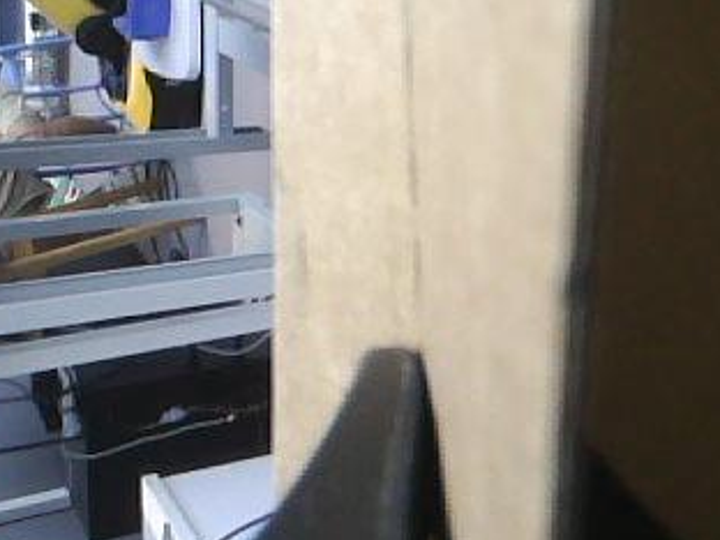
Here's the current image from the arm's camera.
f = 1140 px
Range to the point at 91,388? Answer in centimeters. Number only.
275.3
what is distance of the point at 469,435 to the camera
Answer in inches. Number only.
3.6
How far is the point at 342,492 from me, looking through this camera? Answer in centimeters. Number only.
8.9
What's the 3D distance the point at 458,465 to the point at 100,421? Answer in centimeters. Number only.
276.5
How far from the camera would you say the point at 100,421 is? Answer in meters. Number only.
2.773
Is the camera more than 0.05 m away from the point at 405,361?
Yes.
